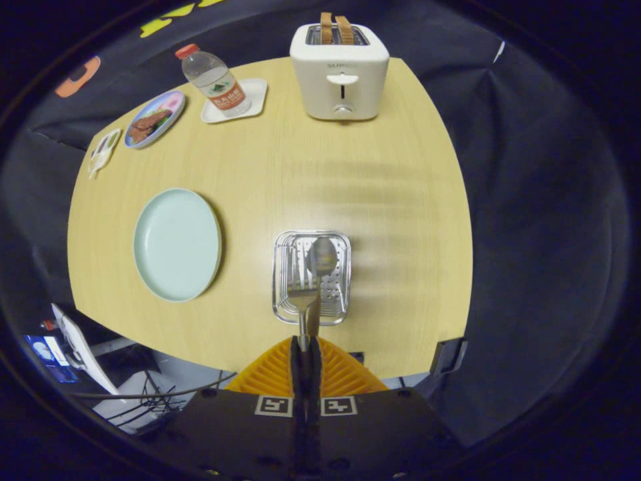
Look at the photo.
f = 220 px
Looking at this photo, is the spot at (358,198) or the spot at (466,168) farther from where the picture was taken?
spot at (466,168)

What's the distance to the pale green plate at pixel (177,244) from the camera position in cm? Leave out the unit.
30.4

Can you measure the pale green plate at pixel (177,244) to the tabletop at pixel (290,167) in cm? Leave out the unit.
23.8

Camera distance of the tabletop at pixel (290,167) in cm? Leave out the unit.
31.0

quick check: the spot at (335,110) or the spot at (158,236) closer to cam?
spot at (335,110)

Tell me the distance between the camera and the spot at (438,329). (in cm) Leave out the unit.
27.2

Where along the depth axis is the spot at (256,287), counting from the camera in cm? Leave out the unit.
29.3

